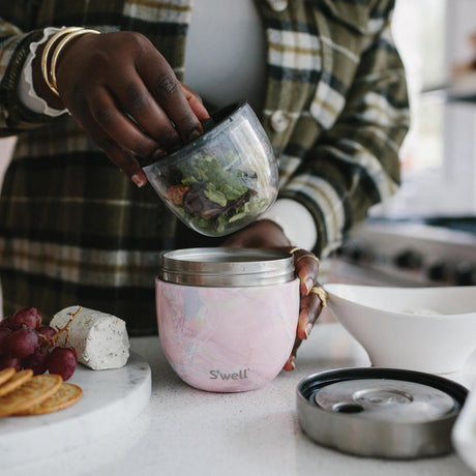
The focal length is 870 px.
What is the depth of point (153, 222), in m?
0.971
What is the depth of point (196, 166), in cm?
65.7
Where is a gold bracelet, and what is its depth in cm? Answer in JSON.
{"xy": [48, 53], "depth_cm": 73.2}
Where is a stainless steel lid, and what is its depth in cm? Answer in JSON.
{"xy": [380, 411], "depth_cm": 57.0}
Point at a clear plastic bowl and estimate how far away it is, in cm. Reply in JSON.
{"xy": [219, 174], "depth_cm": 66.6}
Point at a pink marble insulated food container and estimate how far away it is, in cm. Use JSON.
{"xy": [227, 316], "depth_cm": 64.3}
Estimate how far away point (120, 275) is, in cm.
97.6
